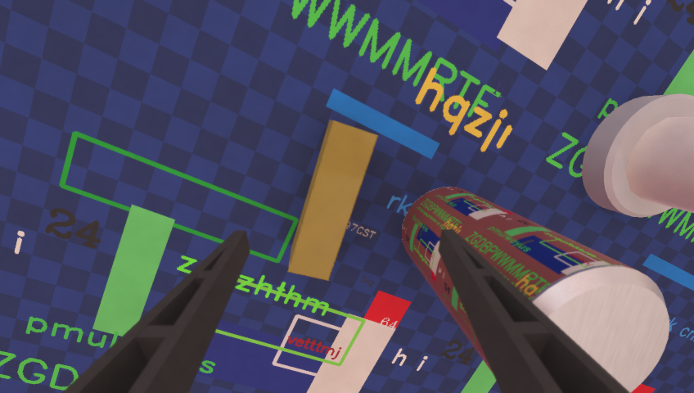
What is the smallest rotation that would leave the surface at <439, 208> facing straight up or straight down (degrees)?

90

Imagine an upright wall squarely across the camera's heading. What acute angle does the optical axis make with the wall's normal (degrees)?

73

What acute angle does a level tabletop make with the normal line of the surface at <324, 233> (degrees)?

90

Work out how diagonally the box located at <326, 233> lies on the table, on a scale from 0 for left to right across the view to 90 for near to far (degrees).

72

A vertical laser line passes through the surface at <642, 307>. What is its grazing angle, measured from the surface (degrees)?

90

